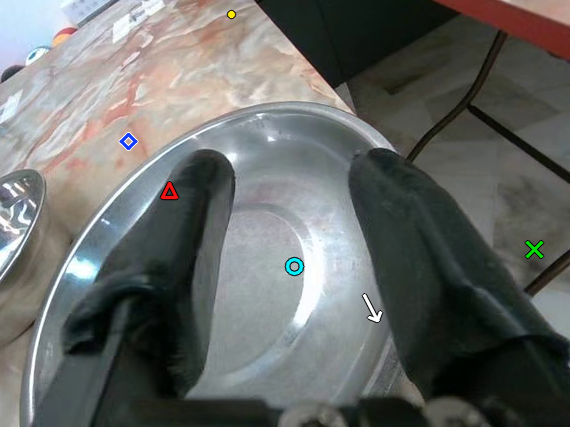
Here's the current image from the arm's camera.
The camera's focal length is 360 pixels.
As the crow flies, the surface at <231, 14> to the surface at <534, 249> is 83.7 centimetres.
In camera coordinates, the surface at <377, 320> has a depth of 13.7 centimetres.
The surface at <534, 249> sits 82.2 centimetres from the camera.
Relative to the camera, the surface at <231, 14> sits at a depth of 41.2 centimetres.
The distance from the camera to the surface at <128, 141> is 33.3 centimetres.
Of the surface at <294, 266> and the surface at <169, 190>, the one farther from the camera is the surface at <294, 266>.
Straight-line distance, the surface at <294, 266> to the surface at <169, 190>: 10.4 centimetres.
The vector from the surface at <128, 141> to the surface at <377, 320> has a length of 28.6 centimetres.
